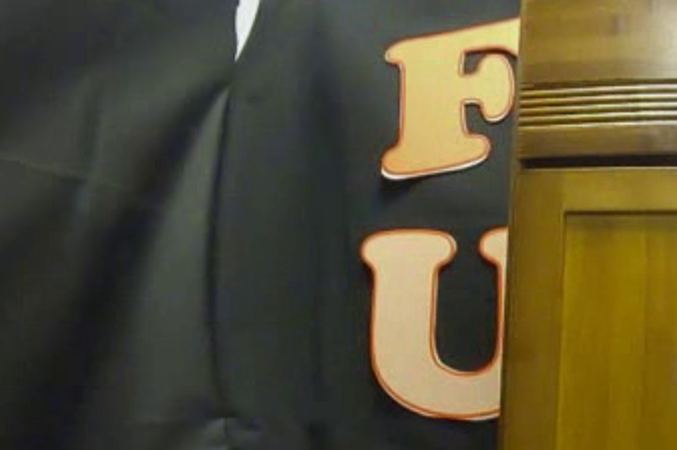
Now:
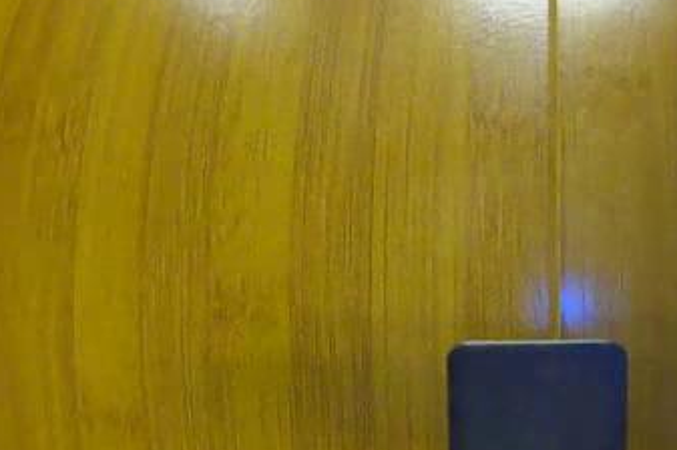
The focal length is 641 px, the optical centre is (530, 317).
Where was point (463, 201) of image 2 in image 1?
out of view
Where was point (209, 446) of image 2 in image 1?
out of view
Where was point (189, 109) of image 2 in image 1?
out of view
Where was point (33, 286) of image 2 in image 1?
out of view
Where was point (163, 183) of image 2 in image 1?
out of view
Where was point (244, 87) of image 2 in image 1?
out of view
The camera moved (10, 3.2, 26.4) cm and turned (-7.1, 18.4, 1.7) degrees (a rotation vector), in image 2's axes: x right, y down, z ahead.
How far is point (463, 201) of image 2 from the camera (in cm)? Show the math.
Same point in image 1: out of view, so can't triangulate
Estimated depth ≈ 14.6 cm
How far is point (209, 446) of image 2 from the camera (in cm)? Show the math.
Same point in image 1: out of view, so can't triangulate
Estimated depth ≈ 14.2 cm
